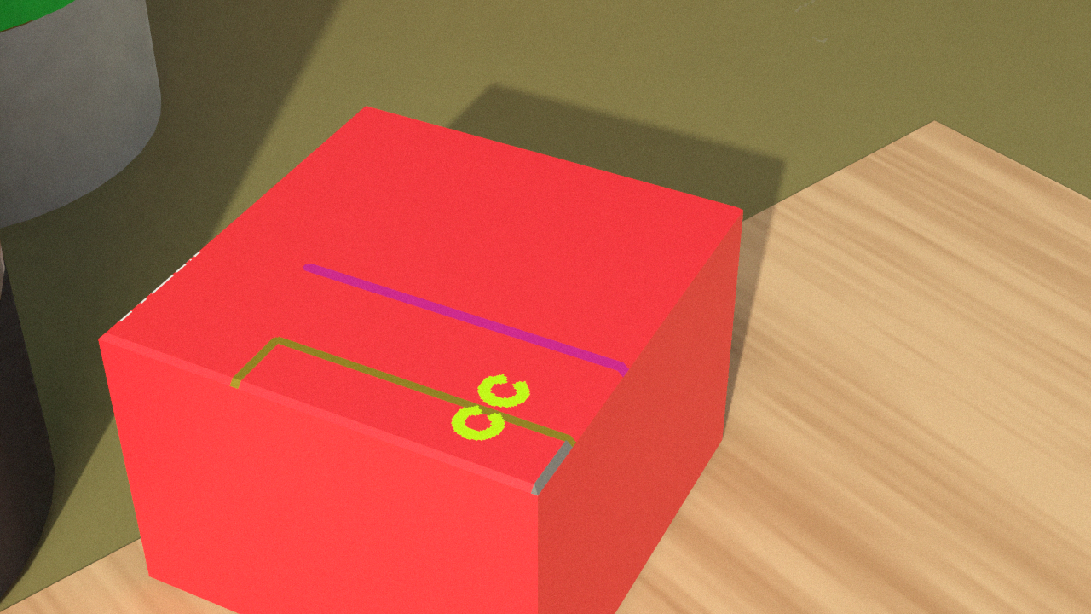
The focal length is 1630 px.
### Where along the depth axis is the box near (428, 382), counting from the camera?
20.5 cm.

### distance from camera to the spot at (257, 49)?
37.2 cm.

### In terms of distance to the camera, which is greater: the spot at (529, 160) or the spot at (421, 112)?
The spot at (421, 112).

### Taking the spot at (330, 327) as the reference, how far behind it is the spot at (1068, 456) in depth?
4.9 cm.

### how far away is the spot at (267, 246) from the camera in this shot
22.8 cm.

